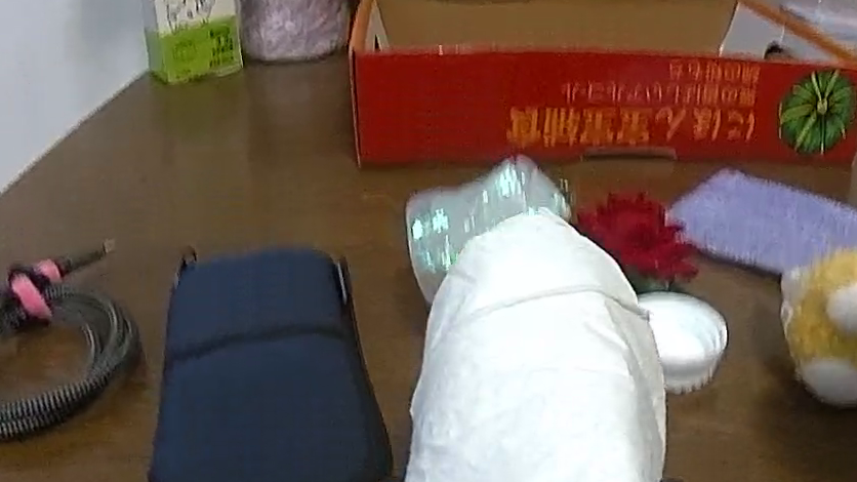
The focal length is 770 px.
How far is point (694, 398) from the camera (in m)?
0.275
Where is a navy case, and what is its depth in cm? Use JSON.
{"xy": [263, 385], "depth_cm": 23.0}
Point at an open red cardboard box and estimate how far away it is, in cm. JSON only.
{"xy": [612, 118], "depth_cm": 44.2}
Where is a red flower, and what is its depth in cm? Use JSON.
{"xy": [638, 241], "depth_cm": 31.8}
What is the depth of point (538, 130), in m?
0.440
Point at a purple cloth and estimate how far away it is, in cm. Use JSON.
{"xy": [786, 231], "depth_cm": 38.0}
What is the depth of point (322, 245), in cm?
36.4
